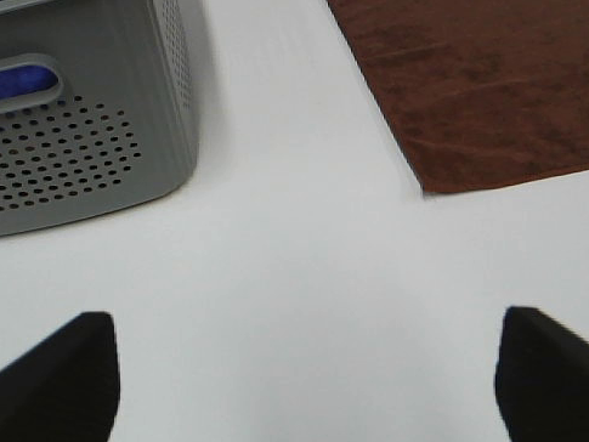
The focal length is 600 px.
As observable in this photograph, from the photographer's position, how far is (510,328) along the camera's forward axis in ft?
0.376

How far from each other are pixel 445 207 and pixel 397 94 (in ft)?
0.437

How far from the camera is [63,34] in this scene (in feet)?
1.097

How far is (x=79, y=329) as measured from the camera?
4.23 inches

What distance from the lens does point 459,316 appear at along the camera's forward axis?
0.399 meters

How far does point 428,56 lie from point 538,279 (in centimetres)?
25.2

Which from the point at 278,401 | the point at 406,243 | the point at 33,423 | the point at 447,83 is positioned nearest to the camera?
the point at 33,423

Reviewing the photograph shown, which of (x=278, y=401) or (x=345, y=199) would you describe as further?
(x=345, y=199)

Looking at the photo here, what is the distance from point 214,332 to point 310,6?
38.3cm

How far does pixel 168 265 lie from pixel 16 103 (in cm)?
14.9

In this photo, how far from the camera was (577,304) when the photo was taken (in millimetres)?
399

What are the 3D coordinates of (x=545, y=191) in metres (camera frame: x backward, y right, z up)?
(-0.458, 0.193, 0.023)

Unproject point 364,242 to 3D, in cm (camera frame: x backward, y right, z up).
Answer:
(-44.1, 5.2, -1.6)

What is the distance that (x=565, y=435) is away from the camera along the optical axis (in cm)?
9.6

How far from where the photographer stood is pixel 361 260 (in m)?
0.432

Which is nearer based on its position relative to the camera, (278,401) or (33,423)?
(33,423)

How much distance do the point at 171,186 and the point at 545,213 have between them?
0.937ft

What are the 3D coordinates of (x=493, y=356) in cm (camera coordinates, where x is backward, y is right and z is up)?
(-38.1, 12.5, -8.5)

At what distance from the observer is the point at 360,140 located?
19.89 inches

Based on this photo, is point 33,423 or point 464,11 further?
point 464,11

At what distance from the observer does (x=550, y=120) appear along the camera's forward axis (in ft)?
1.645

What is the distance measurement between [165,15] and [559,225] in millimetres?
321

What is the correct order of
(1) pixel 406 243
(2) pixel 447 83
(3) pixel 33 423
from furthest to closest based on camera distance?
(2) pixel 447 83
(1) pixel 406 243
(3) pixel 33 423
